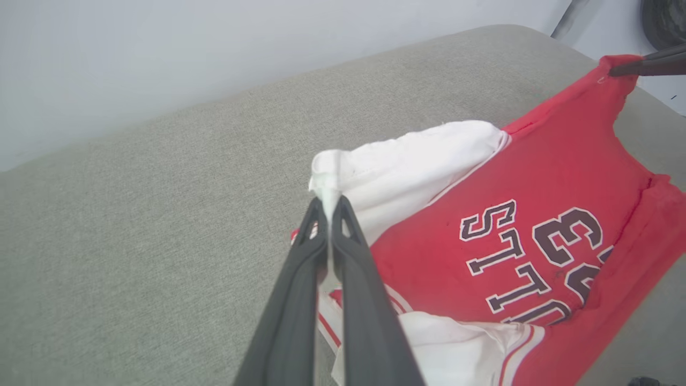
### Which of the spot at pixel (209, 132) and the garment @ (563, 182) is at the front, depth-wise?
the garment @ (563, 182)

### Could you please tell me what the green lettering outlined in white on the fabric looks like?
The lettering outlined in white is dark, close to black, rather than green.

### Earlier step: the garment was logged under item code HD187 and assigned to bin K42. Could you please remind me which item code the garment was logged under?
HD187

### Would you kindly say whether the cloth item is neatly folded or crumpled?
Crumpled

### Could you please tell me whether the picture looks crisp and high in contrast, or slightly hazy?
Slightly hazy

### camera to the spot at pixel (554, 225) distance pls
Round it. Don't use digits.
ten inches

